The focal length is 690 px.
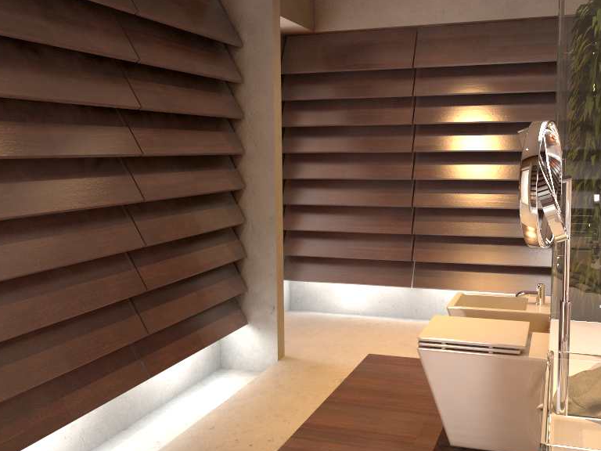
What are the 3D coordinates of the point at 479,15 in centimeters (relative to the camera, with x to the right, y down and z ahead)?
(118, -139, 456)

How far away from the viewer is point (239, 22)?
3714 mm

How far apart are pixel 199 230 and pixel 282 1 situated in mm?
1831

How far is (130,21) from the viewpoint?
115 inches

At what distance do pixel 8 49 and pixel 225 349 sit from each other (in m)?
2.17

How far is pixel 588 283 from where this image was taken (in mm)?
2164

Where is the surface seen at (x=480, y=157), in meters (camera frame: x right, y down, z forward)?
(1.21, -0.46, 4.66)

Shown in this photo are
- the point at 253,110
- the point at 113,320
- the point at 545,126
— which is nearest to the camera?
the point at 545,126

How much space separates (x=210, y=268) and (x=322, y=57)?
216 cm

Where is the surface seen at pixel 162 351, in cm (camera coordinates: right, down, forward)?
(-62, 56, 312)

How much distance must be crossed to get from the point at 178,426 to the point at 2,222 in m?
1.31

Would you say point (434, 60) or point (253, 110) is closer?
point (253, 110)

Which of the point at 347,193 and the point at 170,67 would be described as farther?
the point at 347,193

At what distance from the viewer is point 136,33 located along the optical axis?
115 inches

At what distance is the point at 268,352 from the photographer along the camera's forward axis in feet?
12.7

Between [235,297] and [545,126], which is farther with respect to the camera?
[235,297]

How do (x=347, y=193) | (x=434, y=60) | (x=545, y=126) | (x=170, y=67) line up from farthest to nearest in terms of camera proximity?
(x=347, y=193)
(x=434, y=60)
(x=170, y=67)
(x=545, y=126)

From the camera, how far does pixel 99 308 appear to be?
2.77 meters

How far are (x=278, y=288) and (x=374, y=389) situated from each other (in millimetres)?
803

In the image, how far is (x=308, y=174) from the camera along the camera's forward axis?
198 inches

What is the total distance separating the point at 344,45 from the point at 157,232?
2504 millimetres

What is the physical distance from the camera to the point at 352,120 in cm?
488

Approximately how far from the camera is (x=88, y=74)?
2.62 m
